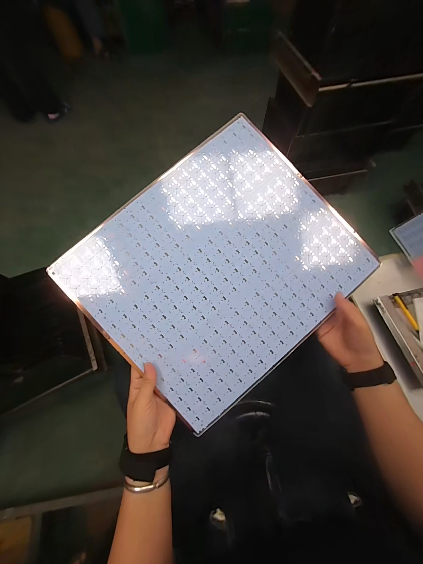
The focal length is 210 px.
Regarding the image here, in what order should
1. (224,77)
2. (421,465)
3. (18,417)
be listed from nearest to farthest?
(421,465), (18,417), (224,77)

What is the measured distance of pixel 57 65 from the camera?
1642 mm

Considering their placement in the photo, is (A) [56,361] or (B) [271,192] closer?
(B) [271,192]

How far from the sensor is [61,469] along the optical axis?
76.2cm

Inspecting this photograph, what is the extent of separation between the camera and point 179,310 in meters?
0.317

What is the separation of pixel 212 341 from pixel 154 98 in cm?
242.7

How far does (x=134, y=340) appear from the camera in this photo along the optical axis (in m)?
0.313

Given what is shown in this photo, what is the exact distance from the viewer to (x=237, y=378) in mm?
318

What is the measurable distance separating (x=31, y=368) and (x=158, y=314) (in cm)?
75.2

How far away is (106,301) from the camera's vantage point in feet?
1.030

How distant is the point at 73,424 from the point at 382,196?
188.3cm

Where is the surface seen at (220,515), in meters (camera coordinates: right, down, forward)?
(0.013, 0.348, 0.310)

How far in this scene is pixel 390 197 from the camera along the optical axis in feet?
3.800

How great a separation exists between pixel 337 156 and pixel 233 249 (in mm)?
1258

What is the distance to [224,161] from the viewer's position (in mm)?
337

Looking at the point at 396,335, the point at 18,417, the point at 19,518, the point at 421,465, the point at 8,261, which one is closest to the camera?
the point at 421,465

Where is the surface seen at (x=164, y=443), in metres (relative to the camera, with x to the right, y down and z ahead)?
(-0.065, 0.222, 0.287)

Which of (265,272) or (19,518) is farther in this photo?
(19,518)

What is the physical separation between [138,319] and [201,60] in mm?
2362

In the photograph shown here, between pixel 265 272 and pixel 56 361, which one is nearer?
pixel 265 272

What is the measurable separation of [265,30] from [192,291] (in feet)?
6.619

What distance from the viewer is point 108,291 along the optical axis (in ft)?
1.032

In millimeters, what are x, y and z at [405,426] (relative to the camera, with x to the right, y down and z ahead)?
(265, 197, 285)
